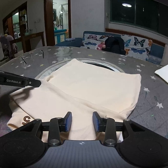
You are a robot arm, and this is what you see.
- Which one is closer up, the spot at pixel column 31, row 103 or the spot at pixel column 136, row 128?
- The spot at pixel column 136, row 128.
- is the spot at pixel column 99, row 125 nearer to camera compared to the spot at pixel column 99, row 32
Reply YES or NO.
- YES.
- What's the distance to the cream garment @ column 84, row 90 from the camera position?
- Approximately 24.4 cm.
